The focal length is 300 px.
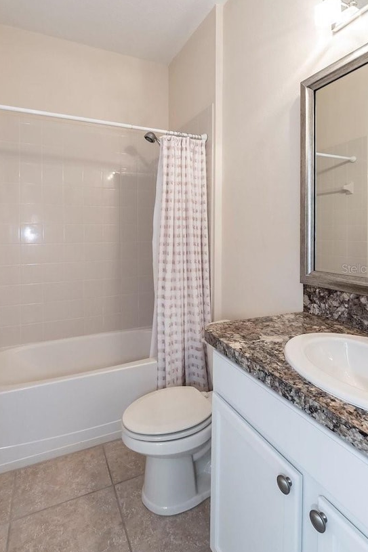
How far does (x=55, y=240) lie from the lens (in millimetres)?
2307

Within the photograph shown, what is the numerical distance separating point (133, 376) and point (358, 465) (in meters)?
1.53

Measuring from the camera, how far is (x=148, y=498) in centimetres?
141

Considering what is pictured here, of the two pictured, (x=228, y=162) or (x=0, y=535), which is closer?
(x=0, y=535)

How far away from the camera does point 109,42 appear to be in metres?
2.22

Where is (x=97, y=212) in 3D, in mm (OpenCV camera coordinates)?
(-706, -524, 2439)

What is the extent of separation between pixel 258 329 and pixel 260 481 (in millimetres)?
427

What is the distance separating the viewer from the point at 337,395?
23.7 inches

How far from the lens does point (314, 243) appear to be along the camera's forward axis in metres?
1.25

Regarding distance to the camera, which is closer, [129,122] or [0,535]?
[0,535]

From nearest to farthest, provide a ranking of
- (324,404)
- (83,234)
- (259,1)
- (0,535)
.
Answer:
(324,404) < (0,535) < (259,1) < (83,234)

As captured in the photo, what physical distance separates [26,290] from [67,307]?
32cm

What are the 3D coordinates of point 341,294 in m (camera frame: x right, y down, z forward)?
(0.58, 0.07, 1.13)

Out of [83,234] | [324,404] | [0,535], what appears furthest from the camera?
[83,234]

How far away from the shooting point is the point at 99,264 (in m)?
2.48

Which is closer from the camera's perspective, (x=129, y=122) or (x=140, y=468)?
(x=140, y=468)

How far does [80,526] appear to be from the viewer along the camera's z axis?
1313 mm

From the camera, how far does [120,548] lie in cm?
123

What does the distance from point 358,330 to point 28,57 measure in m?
2.68

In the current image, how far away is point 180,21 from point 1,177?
1633 mm

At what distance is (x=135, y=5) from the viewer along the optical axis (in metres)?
1.83

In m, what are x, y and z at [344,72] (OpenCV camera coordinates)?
(0.57, -0.73, 1.08)

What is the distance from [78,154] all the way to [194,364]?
1822 millimetres
